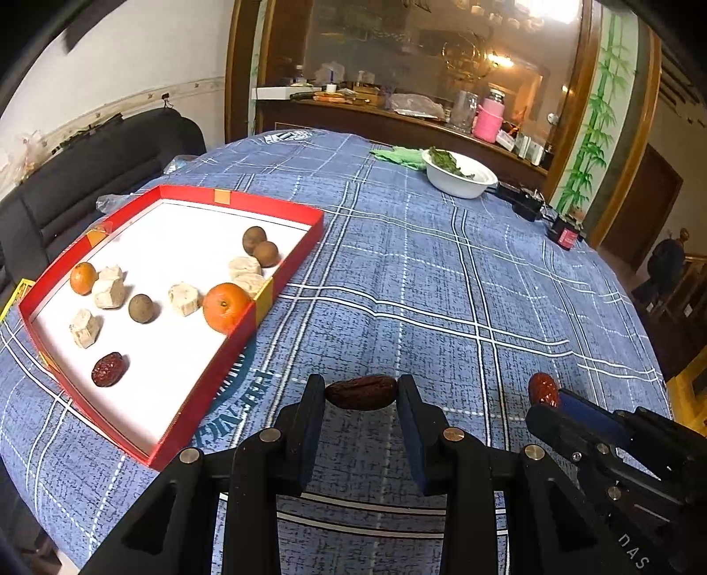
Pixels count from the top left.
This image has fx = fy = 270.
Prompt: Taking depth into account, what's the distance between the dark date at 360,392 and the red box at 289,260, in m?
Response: I'd say 0.133 m.

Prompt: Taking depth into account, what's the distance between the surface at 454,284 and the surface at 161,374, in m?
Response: I'd say 0.263 m.

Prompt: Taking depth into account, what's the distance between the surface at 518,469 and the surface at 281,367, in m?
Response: I'd say 0.146 m.

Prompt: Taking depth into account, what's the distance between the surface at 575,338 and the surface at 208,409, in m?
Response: I'd say 0.356 m.

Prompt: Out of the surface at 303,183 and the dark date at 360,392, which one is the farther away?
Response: The farther one is the surface at 303,183.

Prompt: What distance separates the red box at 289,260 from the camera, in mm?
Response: That's 209 mm.

